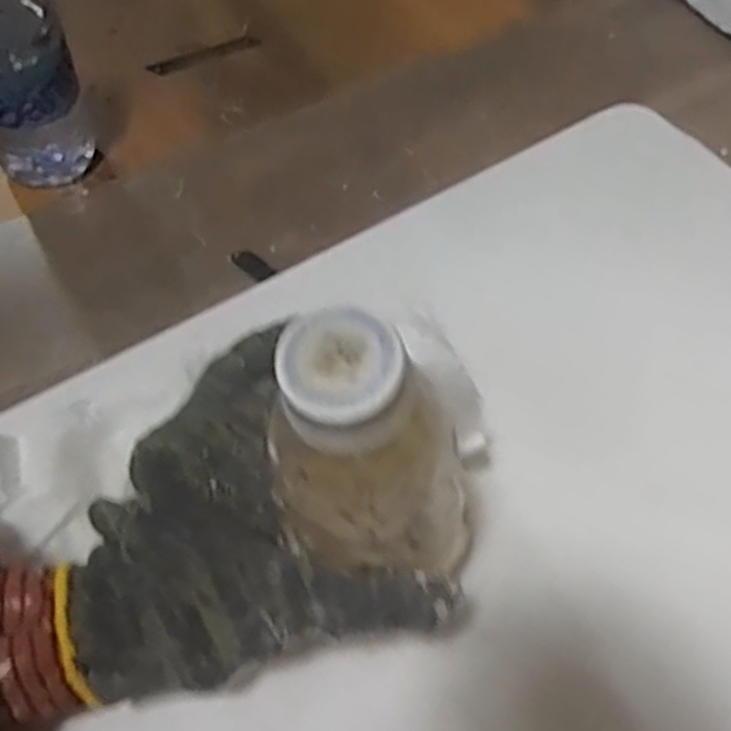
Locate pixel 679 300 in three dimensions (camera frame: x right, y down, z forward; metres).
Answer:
(0.166, -0.035, 0.409)

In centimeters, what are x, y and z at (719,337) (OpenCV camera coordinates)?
(18.5, -1.5, 40.6)

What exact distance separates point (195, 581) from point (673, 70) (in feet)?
1.980

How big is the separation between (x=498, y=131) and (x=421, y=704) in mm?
441

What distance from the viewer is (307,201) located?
1.769 feet

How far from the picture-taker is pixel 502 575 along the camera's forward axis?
319 mm

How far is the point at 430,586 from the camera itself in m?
0.253

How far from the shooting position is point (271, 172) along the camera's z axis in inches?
21.37

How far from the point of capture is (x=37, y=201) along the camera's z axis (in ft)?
1.780

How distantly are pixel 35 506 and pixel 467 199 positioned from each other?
0.832 feet

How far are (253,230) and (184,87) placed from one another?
0.517 ft

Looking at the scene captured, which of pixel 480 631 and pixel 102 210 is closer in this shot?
pixel 480 631

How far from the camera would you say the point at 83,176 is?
54.3 centimetres

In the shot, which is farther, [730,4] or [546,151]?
[730,4]

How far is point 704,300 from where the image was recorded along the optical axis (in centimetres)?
41.2

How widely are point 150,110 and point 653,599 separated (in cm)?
48.1

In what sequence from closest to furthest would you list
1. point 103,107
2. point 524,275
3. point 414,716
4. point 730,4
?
point 414,716 < point 524,275 < point 103,107 < point 730,4

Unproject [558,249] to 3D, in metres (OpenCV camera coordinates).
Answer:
(0.101, -0.061, 0.404)

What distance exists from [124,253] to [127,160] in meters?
0.085

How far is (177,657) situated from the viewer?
0.809 ft

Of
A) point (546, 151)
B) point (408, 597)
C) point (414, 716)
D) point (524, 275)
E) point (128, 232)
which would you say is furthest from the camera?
point (128, 232)

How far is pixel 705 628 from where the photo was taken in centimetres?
32.0

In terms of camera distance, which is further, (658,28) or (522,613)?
(658,28)
